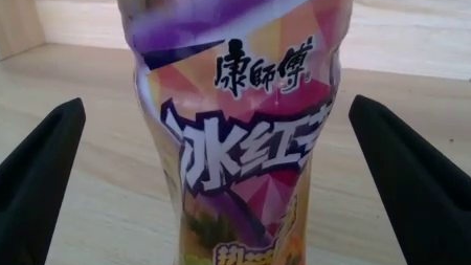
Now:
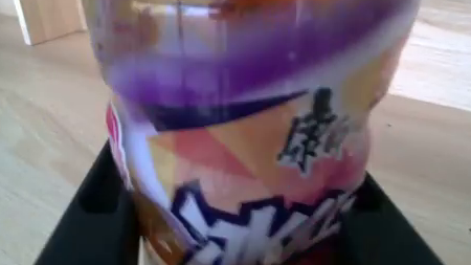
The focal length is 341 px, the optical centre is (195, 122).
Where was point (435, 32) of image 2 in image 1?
[369, 11]
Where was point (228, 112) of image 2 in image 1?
moved
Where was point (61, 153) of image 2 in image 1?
hidden
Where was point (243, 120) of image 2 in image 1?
moved
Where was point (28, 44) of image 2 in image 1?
out of view
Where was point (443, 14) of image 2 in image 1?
out of view
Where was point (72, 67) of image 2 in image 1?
[48, 76]
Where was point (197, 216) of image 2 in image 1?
moved
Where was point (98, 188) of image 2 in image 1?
on the gripper
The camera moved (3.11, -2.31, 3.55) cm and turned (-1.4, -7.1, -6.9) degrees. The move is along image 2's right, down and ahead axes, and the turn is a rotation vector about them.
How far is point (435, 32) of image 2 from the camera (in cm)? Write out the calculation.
In image 1: (369, 11)
Lens distortion: small
Corrected for the turn = (369, 11) rotated by (1.4, 7.1, 6.9) degrees = (442, 19)
Shift in y = 19 - 32 = -13 px
Pixels from centre = 19 - 122 = -103 px
Depth = (focal length * move down - pixels from centre * move ahead) / shift = (341 * (-2.31) - (-103) * 3.55) / (-13) = (-787.71 - (-365.65)) / (-13) = -422.06 / (-13) = 32.5 cm
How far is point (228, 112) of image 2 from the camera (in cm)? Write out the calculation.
In image 1: it moved, so can't triangulate
Estimated depth ~ 6.1 cm
